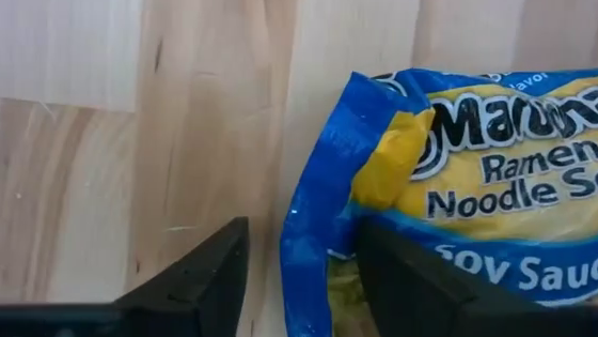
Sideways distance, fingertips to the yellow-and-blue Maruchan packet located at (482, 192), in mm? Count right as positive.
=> +45
